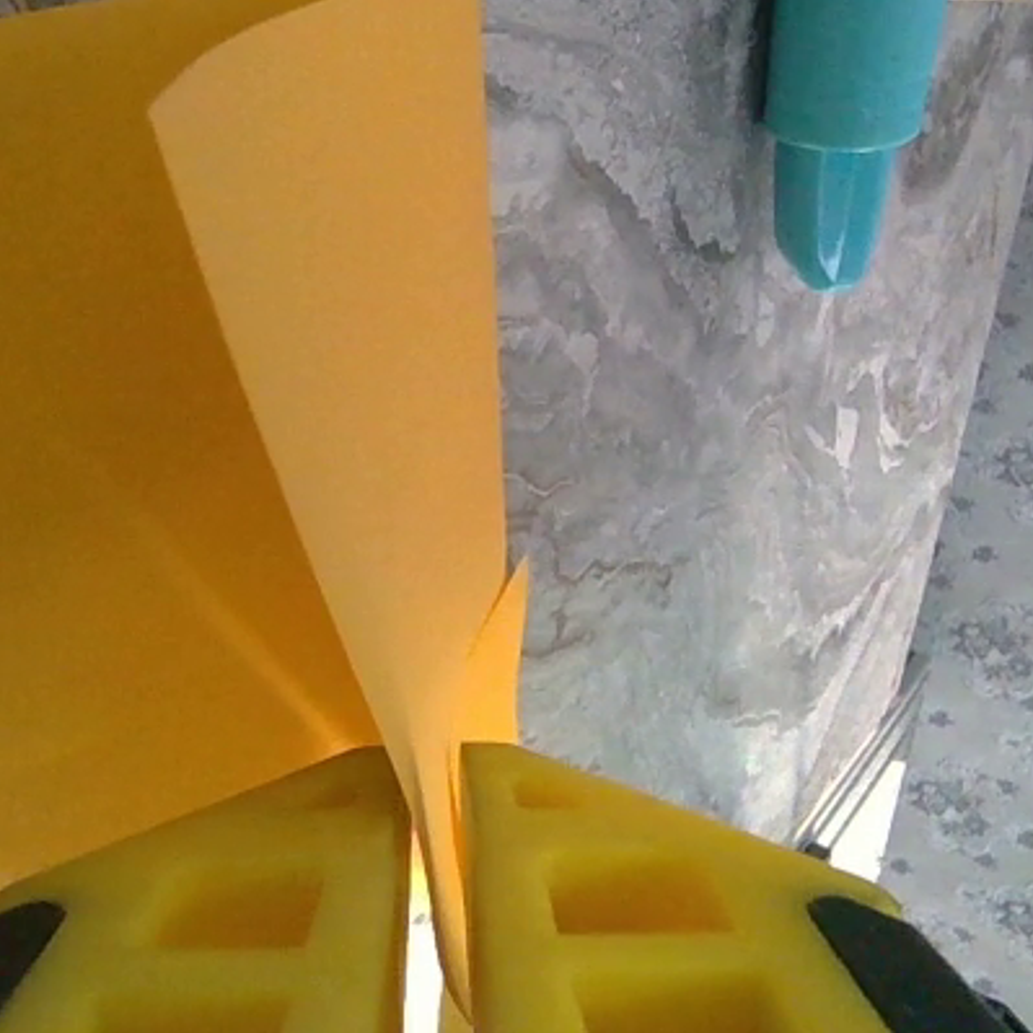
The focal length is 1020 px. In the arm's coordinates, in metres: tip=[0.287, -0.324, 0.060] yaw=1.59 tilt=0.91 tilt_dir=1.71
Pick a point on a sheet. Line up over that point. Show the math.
Sheet: at (97, 444)
Going straight down, the gripper lands at: (167, 657)
Offset right in the picture ≈ -0.004 m
Offset up in the picture ≈ 0.027 m
Picture right, in the arm's axes = (cos(yaw), sin(yaw)) = (cos(1.59), sin(1.59)) = (-0.019, 1.000)
Picture up, in the arm's axes = (-sin(yaw), cos(yaw)) = (-1.000, -0.019)
Move = offset right × picture right + offset up × picture up = -0.004 × (-0.019, 1.000) + 0.027 × (-1.000, -0.019) = (-0.027, -0.005) m
Goal = tip + move = (0.287, -0.324) + (-0.027, -0.005) = (0.260, -0.329) m
Length of the move = √((-0.027)² + (-0.005)²) = 0.027 m
Lined up before moving (within 0.02 m)? 0.027 ≥ 0.02, so no
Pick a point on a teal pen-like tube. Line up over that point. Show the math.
Teal pen-like tube: at (860, 27)
Going straight down, the gripper lands at: (167, 657)
Offset right in the picture ≈ 0.160 m
Offset up in the picture ≈ 0.068 m
Picture right, in the arm's axes = (cos(yaw), sin(yaw)) = (cos(1.59), sin(1.59)) = (-0.019, 1.000)
Picture up, in the arm's axes = (-sin(yaw), cos(yaw)) = (-1.000, -0.019)
Move = offset right × picture right + offset up × picture up = 0.160 × (-0.019, 1.000) + 0.068 × (-1.000, -0.019) = (-0.071, 0.159) m
Goal = tip + move = (0.287, -0.324) + (-0.071, 0.159) = (0.216, -0.165) m
Length of the move = √((-0.071)² + 0.159²) = 0.174 m
Lined up before moving (within 0.02 m)? 0.174 ≥ 0.02, so no
